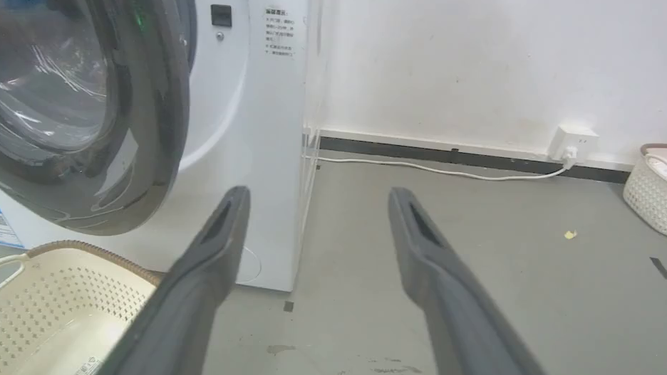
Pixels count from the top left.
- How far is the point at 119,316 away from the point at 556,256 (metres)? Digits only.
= 0.904
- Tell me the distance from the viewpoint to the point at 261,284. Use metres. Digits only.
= 0.626
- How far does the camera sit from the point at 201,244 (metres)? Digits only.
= 0.087
